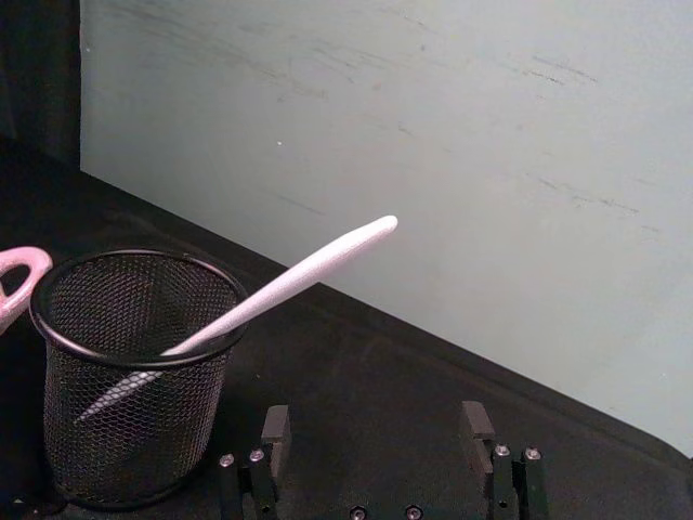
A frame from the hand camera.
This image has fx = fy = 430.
### Compute the depth of the point at (541, 308) in camera coordinates.
1) 0.70 m
2) 1.19 m
1

### Order the point at (642, 102) and the point at (265, 352) by distance to the camera: which is closest?
1) the point at (642, 102)
2) the point at (265, 352)
2

### depth check: the point at (589, 472) vs the point at (614, 272), which is farther
1) the point at (589, 472)
2) the point at (614, 272)
2

### does the point at (196, 339) sit closer to the lens than the point at (615, 346) does
1) No
2) Yes
2

### I'd like to know the distance between the point at (615, 346) and the point at (265, 352).
1) 0.61 m
2) 1.23 m
3) 4.94 m
4) 2.46 m
1

